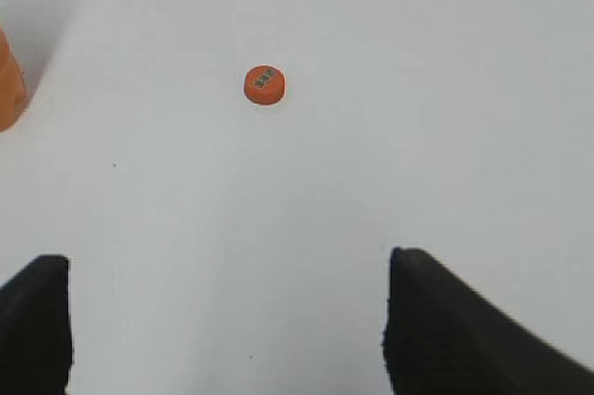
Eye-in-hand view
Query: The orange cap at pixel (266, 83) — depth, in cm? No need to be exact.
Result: Around 44 cm
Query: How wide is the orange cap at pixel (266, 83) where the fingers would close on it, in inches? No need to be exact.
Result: Around 1 in
